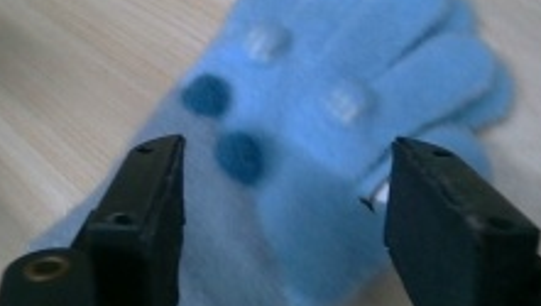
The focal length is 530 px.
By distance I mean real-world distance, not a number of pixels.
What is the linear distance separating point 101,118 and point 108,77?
0.051 ft

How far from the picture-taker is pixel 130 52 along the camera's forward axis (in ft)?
0.60

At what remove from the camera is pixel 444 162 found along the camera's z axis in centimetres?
9.1

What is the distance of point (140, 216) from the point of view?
0.242ft

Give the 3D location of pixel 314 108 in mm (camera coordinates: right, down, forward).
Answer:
(11, -12, 141)

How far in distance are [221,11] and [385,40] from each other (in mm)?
58

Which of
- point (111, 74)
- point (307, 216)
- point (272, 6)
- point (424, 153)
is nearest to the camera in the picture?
point (424, 153)

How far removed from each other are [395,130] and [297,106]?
0.03m

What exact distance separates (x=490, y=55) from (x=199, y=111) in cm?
8.0

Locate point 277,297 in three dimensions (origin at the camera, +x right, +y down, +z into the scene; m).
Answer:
(0.002, 0.036, 0.134)

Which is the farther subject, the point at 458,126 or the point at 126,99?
the point at 126,99

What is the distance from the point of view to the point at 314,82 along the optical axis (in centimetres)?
14.4

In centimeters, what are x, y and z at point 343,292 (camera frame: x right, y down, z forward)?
(1.8, 3.4, 13.5)

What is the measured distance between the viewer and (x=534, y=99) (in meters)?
0.15

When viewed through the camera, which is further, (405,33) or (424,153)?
(405,33)

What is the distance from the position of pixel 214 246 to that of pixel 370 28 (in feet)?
0.24

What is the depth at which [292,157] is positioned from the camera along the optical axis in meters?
0.14

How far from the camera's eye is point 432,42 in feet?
0.49

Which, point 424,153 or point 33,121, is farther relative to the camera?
point 33,121

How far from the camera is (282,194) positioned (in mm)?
136

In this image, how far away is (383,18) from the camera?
0.15 m

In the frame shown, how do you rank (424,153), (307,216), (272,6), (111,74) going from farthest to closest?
(111,74) → (272,6) → (307,216) → (424,153)
